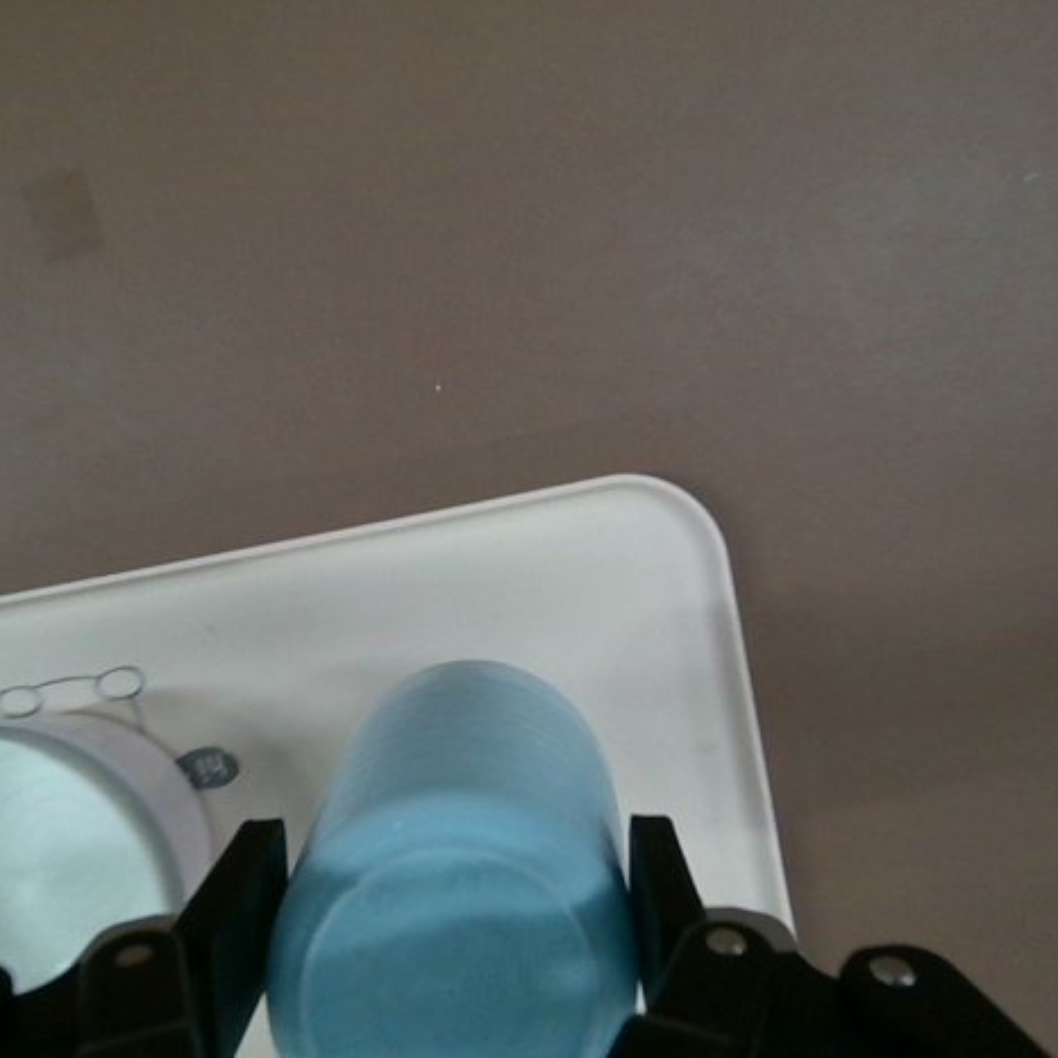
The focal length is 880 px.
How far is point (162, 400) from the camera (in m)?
0.314
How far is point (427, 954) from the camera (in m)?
0.128
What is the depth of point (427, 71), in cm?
29.6
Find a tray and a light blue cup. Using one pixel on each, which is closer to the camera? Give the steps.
Tray: pixel (246, 659), depth: about 32.0 cm
Light blue cup: pixel (452, 922), depth: about 12.8 cm
Depths: 12.8 < 32.0
Closer: light blue cup
